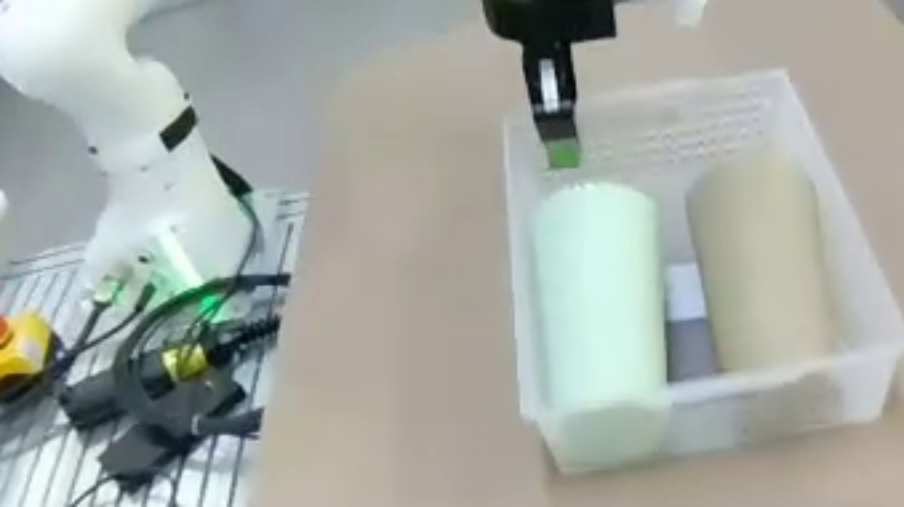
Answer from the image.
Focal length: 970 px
Determine the physical width of the basket @ x=649, y=140.
0.214 m

